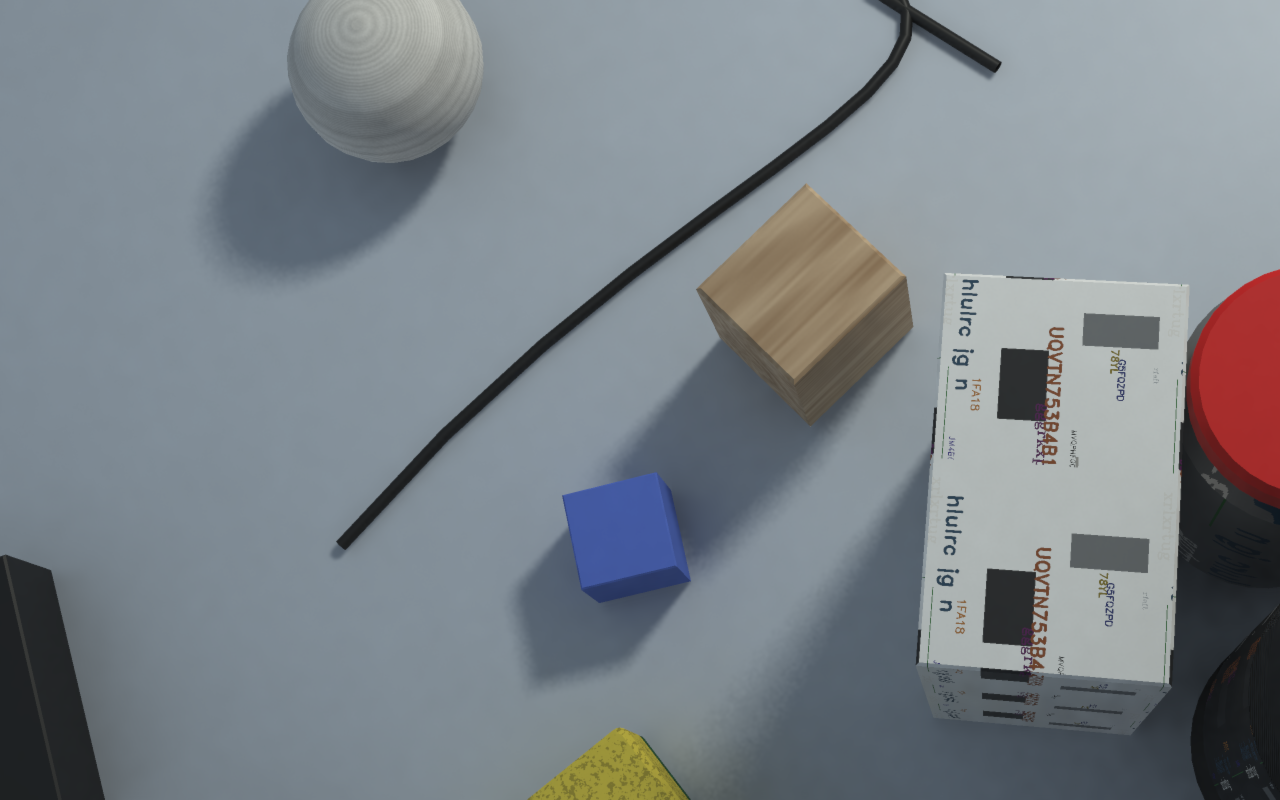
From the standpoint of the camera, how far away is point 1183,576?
0.641 meters

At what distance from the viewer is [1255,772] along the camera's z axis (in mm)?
499

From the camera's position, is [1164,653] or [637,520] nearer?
[1164,653]

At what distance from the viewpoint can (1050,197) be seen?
2.223 feet

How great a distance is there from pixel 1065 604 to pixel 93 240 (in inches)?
15.79

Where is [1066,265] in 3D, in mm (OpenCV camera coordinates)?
(141, -45, 671)

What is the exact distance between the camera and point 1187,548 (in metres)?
0.621

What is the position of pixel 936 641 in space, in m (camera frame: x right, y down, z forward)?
(0.073, 0.059, 0.496)

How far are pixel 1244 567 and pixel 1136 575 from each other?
12.4 centimetres

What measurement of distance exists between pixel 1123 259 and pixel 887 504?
0.370 ft

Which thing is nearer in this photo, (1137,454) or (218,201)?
(1137,454)

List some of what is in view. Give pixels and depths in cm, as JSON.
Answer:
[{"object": "cube", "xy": [626, 538], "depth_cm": 64.2}, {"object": "ball", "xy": [385, 74], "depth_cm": 66.1}]

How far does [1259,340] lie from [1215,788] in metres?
0.144

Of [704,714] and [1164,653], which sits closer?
[1164,653]

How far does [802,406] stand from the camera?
64.4cm

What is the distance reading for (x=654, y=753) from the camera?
0.652 metres

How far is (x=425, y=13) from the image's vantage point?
2.189 ft

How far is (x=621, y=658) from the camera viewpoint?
665 mm
